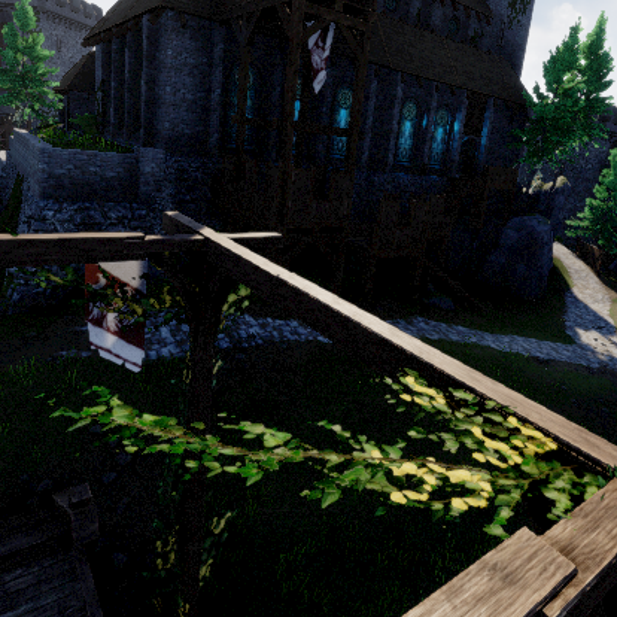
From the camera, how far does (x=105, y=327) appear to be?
24.5ft

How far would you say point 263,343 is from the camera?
1587cm

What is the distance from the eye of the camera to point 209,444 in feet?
7.12

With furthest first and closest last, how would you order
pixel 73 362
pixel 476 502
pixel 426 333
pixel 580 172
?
pixel 580 172 → pixel 426 333 → pixel 73 362 → pixel 476 502

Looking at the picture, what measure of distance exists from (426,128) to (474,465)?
69.0ft

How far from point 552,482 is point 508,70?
37.9m

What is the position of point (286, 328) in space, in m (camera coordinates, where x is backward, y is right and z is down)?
(-16.94, -0.67, 0.61)

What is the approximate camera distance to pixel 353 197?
87.2 feet

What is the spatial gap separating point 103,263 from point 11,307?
13.6 m

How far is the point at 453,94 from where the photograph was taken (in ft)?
92.2

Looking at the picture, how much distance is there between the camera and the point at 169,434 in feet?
7.17

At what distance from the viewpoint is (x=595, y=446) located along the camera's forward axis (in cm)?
273

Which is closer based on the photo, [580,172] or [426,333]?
[426,333]

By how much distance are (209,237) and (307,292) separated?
8.40 ft

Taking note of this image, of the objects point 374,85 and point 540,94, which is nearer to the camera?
point 374,85

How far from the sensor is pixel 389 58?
82.6 feet

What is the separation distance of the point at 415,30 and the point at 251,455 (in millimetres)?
31605

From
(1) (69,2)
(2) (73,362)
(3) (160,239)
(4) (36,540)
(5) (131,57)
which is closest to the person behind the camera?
(3) (160,239)

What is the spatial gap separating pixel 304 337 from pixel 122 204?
962cm

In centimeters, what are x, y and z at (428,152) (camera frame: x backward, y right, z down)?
(-2888, 770, -999)

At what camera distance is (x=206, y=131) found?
21.7 meters

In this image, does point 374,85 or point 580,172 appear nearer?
point 374,85

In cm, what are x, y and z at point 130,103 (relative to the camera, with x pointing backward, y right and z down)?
(-2402, -887, -1038)
